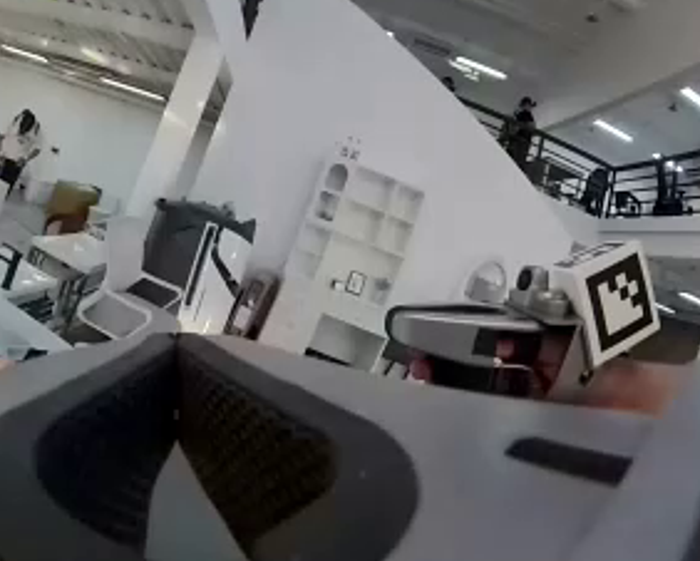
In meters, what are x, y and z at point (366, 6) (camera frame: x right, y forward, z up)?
(0.763, 6.480, 5.223)

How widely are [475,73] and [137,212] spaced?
314.77 inches

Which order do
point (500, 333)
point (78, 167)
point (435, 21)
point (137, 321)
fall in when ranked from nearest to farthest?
point (500, 333) < point (137, 321) < point (78, 167) < point (435, 21)

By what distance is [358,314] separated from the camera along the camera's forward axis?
360.6 centimetres

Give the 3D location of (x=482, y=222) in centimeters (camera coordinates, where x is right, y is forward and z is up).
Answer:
(136.0, 409.4, 53.4)

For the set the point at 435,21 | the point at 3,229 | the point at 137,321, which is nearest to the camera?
the point at 137,321

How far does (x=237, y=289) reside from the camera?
2568 millimetres

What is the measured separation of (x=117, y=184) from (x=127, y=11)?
9.819 feet

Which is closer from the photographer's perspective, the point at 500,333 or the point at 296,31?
the point at 500,333

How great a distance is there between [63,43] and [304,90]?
3649 millimetres

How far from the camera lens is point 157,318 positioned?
187.5 centimetres

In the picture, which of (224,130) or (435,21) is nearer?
(224,130)

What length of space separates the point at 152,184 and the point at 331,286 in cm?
191.6

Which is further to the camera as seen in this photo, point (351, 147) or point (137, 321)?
point (351, 147)

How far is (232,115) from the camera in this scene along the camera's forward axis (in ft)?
11.03

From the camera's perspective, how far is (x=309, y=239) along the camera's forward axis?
357.2 centimetres

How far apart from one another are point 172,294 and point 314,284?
1.59 m

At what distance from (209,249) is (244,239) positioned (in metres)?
0.27

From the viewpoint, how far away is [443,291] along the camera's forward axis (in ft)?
13.34

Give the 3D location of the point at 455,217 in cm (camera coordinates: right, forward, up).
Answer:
(105.4, 397.3, 58.3)

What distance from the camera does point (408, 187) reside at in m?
3.71

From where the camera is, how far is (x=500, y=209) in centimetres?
415.1

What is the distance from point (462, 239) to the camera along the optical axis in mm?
4038
